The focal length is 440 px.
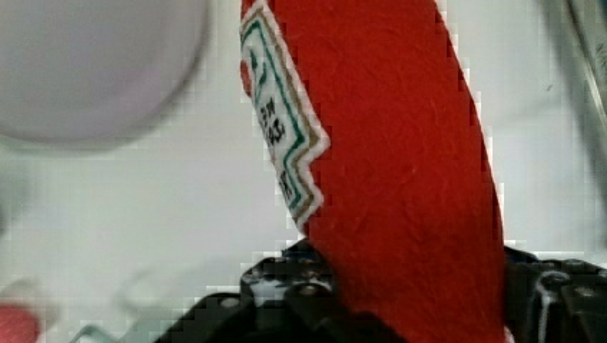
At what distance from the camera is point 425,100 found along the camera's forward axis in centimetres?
11.6

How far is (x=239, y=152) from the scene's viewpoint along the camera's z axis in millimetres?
371

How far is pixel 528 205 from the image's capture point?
0.361 m

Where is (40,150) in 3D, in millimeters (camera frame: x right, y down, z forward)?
(-230, -14, 378)

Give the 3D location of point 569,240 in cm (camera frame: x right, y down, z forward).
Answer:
(20.9, 6.0, 35.8)

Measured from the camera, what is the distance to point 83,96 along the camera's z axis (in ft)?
1.217

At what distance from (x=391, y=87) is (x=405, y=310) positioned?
0.059m

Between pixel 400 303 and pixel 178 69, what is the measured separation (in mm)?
308

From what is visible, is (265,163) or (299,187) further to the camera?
(265,163)

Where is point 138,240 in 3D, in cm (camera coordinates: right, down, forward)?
(-14.3, 6.2, 36.7)

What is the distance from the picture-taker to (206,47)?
37.3 cm

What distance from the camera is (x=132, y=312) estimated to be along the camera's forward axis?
0.364 m

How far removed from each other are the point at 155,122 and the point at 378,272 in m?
0.303

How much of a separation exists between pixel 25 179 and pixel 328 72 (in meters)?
0.362

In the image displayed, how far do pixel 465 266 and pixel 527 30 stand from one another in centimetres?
32.9

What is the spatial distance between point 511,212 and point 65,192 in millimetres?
372

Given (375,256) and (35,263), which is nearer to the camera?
(375,256)

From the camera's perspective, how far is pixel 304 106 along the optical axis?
0.374 feet

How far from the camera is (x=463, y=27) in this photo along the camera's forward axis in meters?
0.383

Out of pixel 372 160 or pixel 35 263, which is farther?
pixel 35 263

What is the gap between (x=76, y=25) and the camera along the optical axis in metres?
0.366
